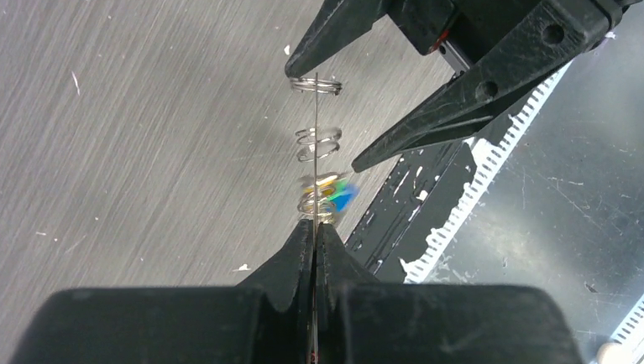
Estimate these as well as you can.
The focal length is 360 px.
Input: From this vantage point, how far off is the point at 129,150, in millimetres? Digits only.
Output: 427
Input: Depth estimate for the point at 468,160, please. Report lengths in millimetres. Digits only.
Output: 483
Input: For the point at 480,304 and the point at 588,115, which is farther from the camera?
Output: point at 588,115
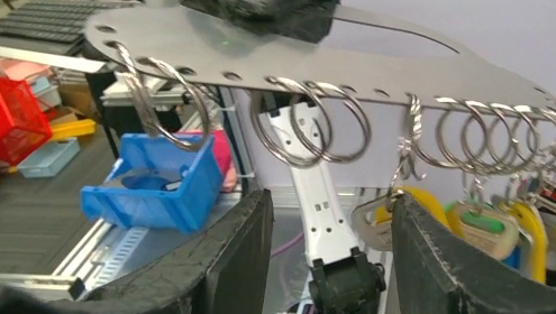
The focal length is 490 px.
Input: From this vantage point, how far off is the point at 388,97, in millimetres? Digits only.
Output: 125
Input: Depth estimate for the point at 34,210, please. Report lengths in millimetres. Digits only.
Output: 2603
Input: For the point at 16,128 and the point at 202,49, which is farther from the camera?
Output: point at 16,128
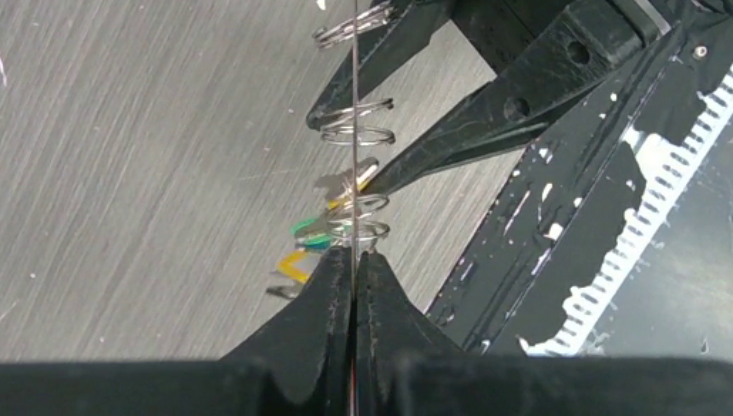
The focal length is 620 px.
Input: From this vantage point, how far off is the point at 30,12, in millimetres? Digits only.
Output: 438
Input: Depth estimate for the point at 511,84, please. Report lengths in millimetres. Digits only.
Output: 198
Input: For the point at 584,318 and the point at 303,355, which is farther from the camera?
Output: point at 584,318
